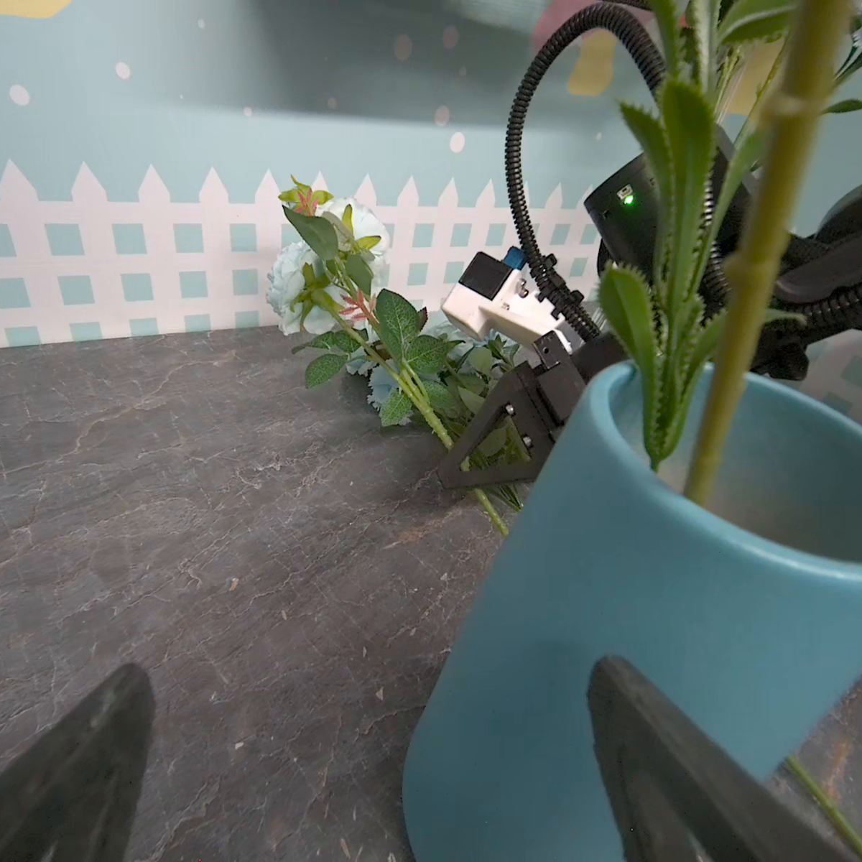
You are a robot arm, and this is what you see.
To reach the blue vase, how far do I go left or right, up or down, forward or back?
right: 6.9 centimetres; up: 1.9 centimetres; back: 0.0 centimetres
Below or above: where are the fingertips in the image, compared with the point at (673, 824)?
above
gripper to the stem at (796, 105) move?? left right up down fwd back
right: 5.7 centimetres; up: 9.4 centimetres; forward: 1.2 centimetres
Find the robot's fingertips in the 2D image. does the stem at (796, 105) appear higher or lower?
higher
